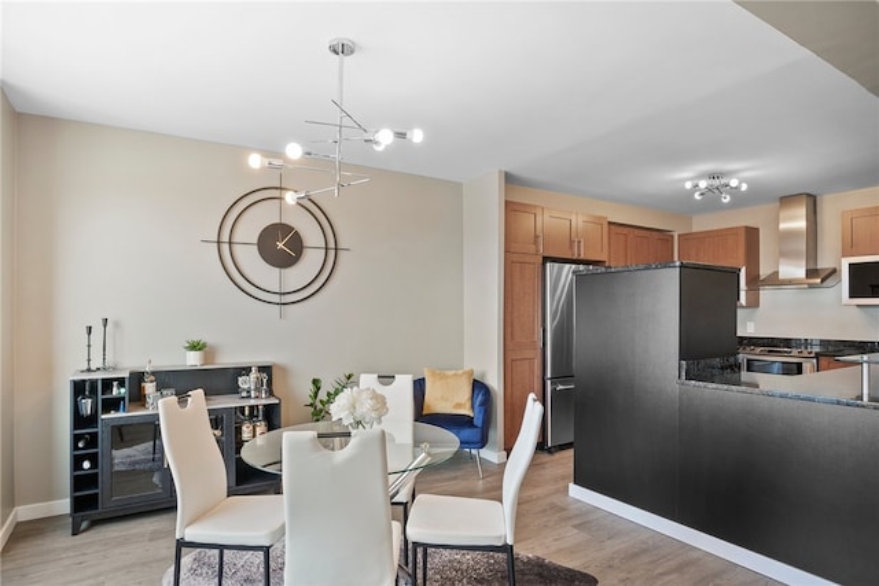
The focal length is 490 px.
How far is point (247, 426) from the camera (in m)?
3.479
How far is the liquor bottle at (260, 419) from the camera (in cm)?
353.4
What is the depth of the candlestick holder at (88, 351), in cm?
327.7
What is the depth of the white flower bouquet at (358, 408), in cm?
224.0
